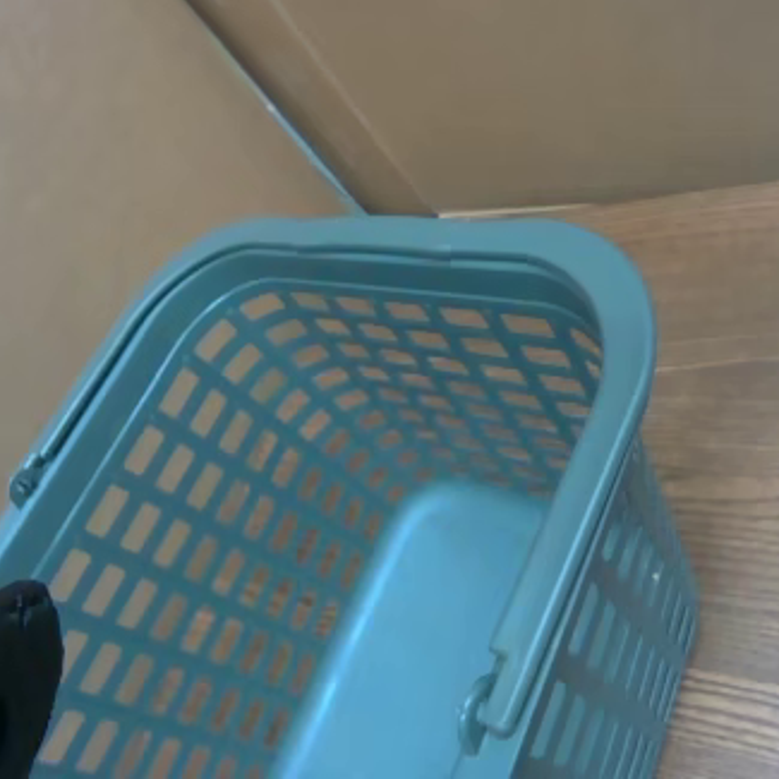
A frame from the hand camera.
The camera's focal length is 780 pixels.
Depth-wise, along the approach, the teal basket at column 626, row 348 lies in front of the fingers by 6.2 in.
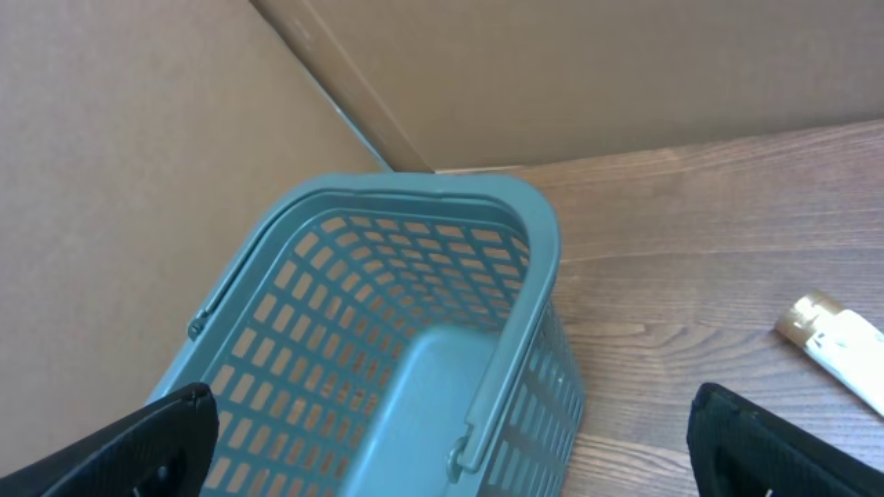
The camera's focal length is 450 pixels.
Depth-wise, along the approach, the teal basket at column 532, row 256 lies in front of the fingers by 6.1 in.
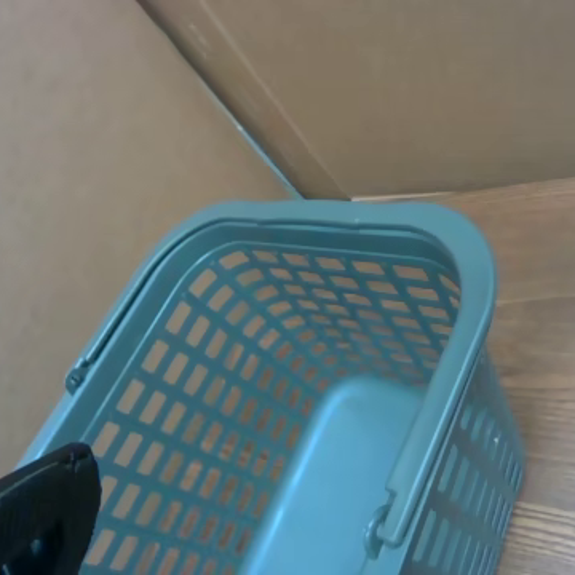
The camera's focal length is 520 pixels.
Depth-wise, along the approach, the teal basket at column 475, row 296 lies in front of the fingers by 6.0 in.
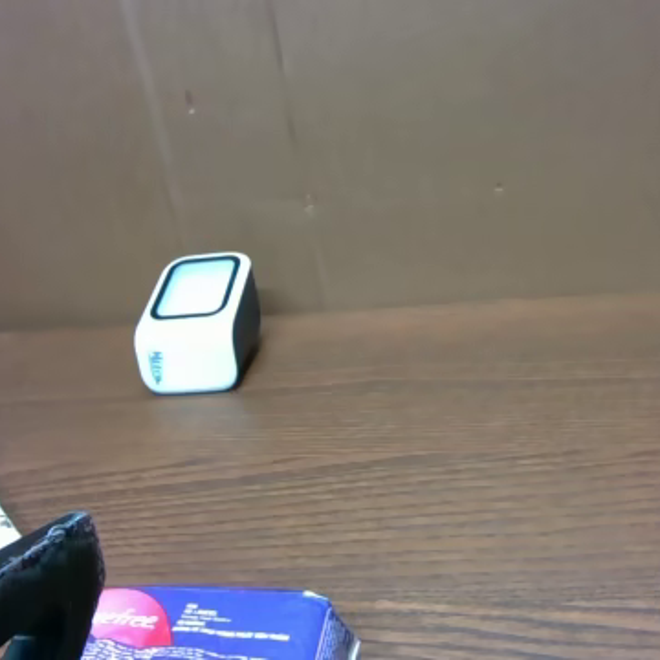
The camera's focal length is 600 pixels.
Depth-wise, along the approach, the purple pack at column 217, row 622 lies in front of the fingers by 3.6 in.
